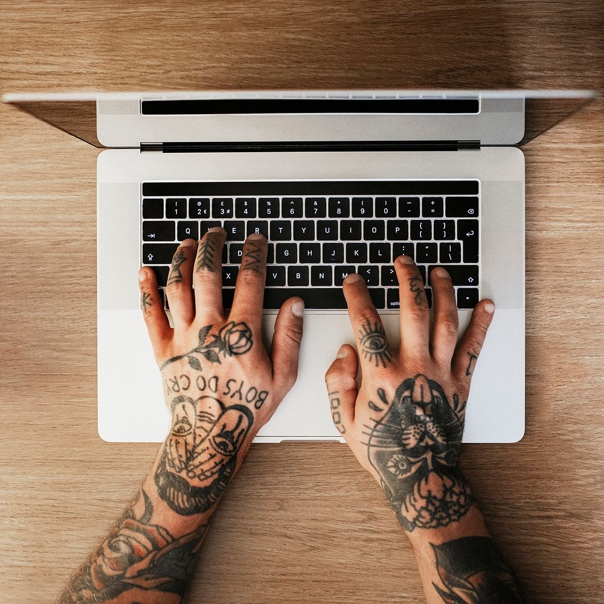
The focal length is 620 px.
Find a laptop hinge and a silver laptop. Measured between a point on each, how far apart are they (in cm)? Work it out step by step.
Laptop hinge: at (317, 145), depth ≈ 50.4 cm
Silver laptop: at (312, 225), depth ≈ 50.8 cm
Gap across the image ≈ 6.5 cm
Depth gap = 50.8 - 50.4 = 0.4 cm
Distance = √(gap across the image² + depth gap²) = √(6.5² + 0.4²) = 6.5 cm
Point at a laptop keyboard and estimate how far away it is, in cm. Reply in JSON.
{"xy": [322, 233], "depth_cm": 50.8}
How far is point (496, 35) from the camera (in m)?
0.51
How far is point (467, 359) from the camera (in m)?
0.51
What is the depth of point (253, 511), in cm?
53.7
